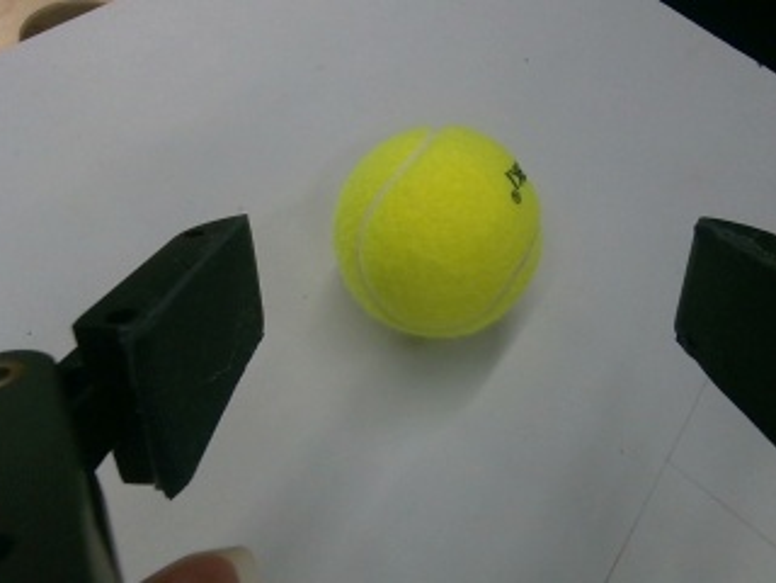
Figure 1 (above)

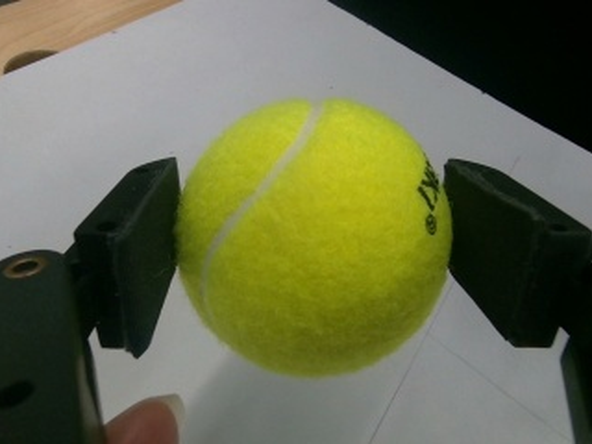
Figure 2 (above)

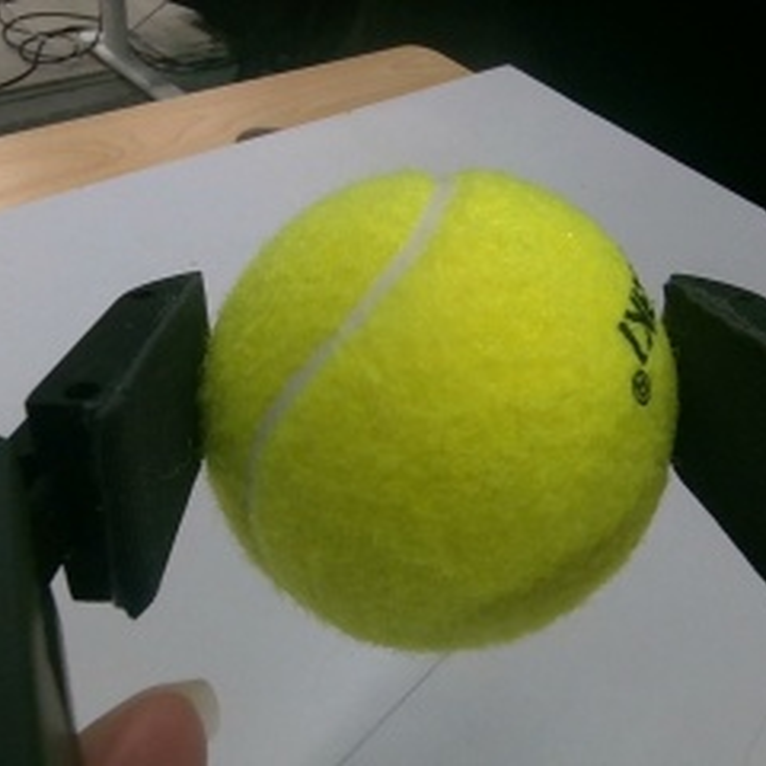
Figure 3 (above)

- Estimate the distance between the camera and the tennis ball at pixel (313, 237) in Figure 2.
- About 83 mm.
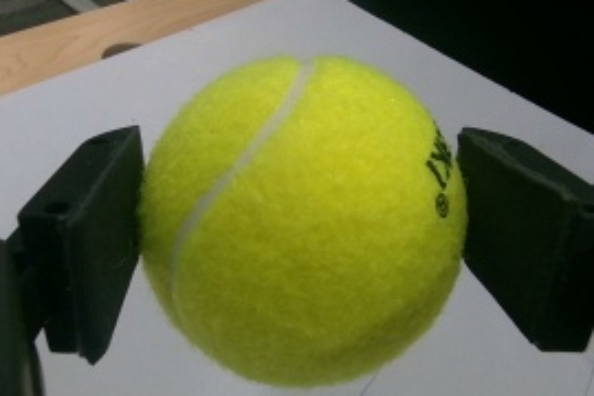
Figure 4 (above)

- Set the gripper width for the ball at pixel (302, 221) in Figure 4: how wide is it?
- About 65 mm.
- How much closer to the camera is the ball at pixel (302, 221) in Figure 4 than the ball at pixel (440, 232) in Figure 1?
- 58 mm.
